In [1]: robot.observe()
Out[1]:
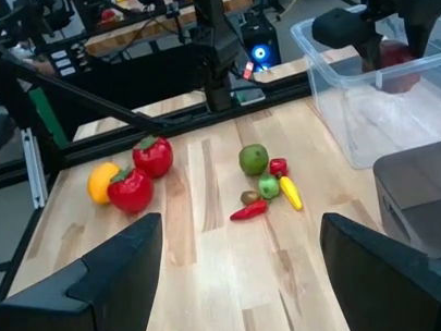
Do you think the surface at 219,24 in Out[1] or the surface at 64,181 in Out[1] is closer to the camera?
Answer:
The surface at 219,24 in Out[1]
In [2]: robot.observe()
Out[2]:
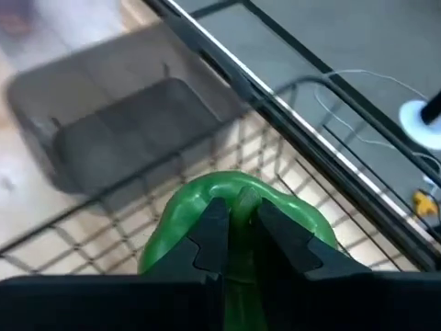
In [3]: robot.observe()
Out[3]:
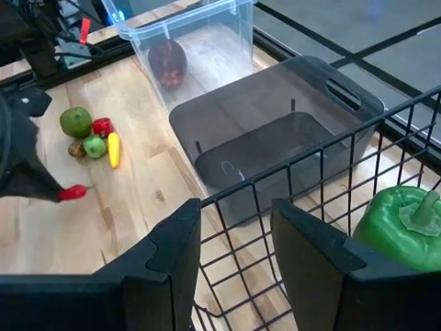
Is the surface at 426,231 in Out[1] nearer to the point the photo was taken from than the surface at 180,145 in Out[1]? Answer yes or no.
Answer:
Yes
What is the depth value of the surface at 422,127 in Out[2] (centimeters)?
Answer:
Roughly 150.8 cm
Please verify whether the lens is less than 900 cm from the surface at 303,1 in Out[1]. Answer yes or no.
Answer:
Yes
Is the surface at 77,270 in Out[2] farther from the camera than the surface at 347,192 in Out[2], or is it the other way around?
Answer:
The surface at 347,192 in Out[2]
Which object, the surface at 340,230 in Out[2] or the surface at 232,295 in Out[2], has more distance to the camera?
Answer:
The surface at 340,230 in Out[2]
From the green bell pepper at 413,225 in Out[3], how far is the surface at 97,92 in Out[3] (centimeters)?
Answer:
Roughly 51.6 cm
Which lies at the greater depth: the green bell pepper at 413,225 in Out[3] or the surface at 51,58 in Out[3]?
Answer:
The surface at 51,58 in Out[3]
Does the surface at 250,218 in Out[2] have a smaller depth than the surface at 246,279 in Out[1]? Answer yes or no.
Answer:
Yes
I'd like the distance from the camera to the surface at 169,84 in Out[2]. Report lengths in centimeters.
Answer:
Roughly 37.7 cm
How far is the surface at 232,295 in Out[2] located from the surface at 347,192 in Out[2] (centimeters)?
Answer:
Roughly 26.5 cm
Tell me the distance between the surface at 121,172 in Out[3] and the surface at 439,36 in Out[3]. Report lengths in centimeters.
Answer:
Roughly 231.6 cm
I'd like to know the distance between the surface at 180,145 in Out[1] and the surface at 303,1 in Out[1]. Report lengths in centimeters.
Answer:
Roughly 365.9 cm
